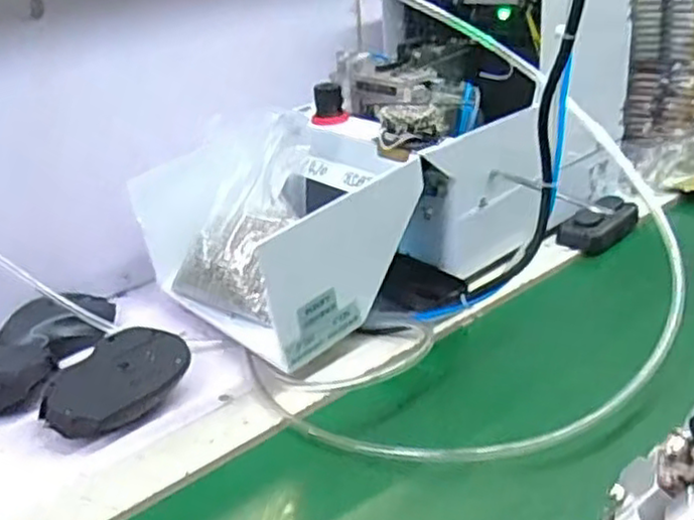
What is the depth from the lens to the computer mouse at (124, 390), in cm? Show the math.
Edges: (51, 429), (179, 336)
Actual size parallel to the image plane ≈ 12.6 cm
Size in pixels = √((179 - 51)² + (429 - 336)²) = 158 px
Focal length ≈ 730 px
Depth = focal length × actual size / size in pixels = 730 × 12.6 / 158 = 58.2 cm
